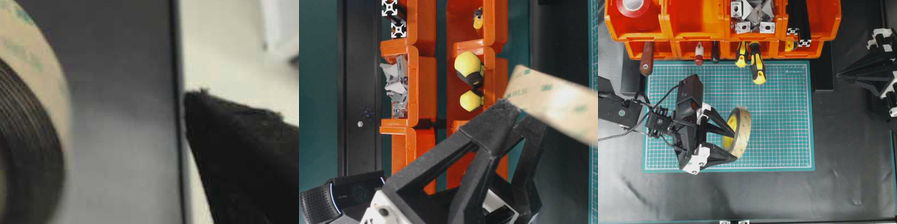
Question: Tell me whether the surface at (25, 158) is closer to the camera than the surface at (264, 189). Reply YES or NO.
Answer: NO

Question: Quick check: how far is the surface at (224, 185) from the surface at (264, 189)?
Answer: 3.6 centimeters

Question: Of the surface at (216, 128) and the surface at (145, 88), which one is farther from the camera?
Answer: the surface at (145, 88)

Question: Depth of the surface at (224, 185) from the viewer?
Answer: 14.9 centimeters

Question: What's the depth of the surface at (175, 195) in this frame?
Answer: 40.4 centimeters

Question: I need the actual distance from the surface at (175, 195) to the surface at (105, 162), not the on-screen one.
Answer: 5.1 centimeters

